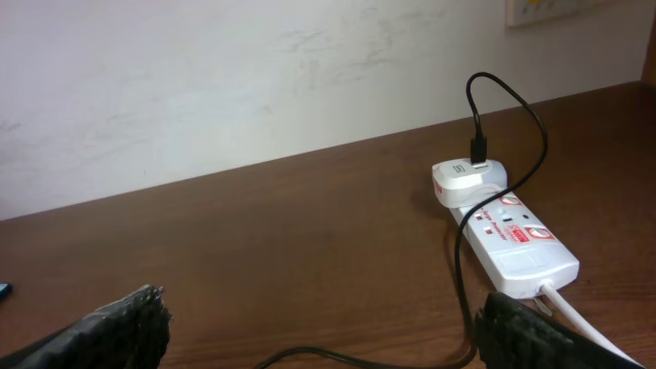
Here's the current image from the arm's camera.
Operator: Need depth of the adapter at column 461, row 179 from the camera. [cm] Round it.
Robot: About 34 cm from the camera.
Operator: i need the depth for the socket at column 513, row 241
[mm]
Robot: Estimated at 294 mm.
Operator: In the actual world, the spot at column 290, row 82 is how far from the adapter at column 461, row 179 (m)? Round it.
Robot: Looks like 0.35 m.
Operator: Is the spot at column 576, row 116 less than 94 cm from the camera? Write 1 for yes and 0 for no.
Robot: 1
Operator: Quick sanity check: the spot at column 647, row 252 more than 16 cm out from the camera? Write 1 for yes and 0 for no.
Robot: 1
